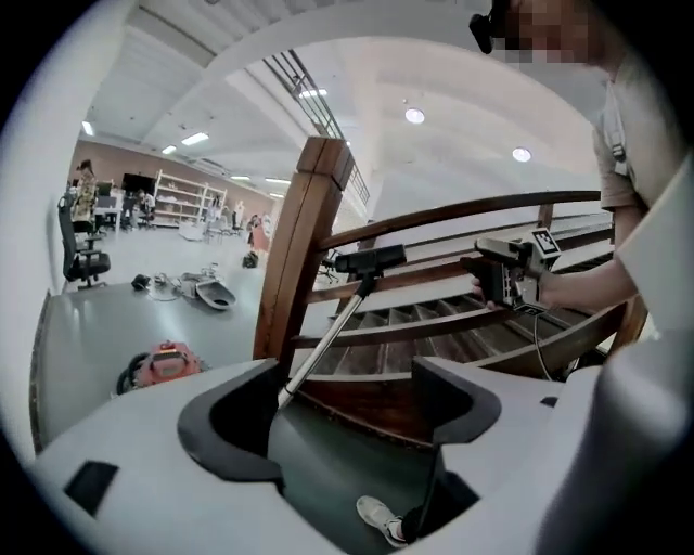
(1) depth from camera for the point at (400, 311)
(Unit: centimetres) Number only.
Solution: 179
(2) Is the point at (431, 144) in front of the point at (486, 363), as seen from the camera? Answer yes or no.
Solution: No
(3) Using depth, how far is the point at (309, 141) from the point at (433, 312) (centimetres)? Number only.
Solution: 170
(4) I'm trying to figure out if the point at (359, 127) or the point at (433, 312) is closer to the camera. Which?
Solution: point at (433, 312)
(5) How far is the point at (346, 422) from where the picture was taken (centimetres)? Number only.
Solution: 78
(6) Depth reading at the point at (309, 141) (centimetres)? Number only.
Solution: 49
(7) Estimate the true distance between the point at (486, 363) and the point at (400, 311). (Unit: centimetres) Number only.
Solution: 124
